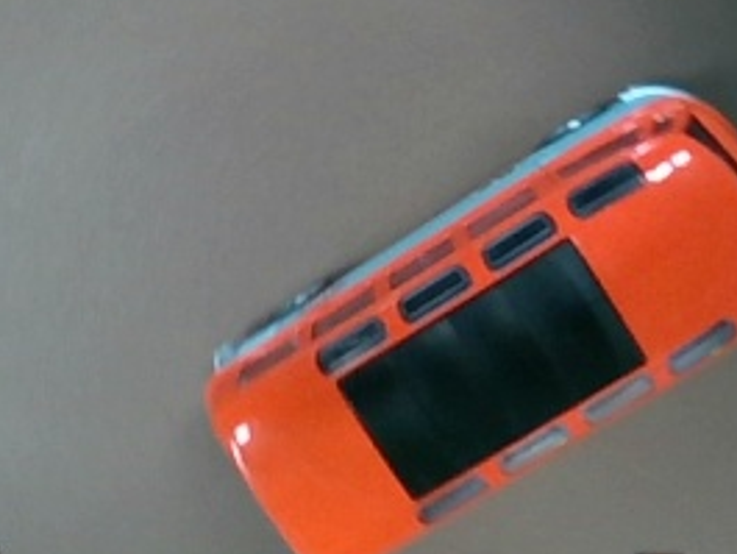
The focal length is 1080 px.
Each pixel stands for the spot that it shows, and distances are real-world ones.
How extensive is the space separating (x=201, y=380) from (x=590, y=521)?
9.8 cm

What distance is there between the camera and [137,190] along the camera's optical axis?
0.249 meters

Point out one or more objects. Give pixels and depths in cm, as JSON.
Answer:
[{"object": "bus", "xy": [507, 371], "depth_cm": 19.9}]

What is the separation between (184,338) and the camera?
0.839ft

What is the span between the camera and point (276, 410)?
20.6cm

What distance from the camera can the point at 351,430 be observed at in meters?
0.204

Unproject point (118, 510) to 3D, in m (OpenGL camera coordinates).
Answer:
(-0.060, -0.055, -0.264)

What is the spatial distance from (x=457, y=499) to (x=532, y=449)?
0.017m

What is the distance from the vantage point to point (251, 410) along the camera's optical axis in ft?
0.682

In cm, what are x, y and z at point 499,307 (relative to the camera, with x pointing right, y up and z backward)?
(2.4, -0.5, -19.7)

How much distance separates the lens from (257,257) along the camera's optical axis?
251mm

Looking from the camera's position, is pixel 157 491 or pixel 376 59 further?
pixel 157 491

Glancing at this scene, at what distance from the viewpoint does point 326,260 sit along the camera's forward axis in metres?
0.251

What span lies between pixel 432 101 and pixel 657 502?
109mm

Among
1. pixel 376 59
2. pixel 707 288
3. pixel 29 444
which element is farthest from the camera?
pixel 29 444

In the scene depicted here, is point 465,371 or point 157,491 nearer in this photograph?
point 465,371

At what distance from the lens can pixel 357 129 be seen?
0.245 meters

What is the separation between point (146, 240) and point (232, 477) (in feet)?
0.196
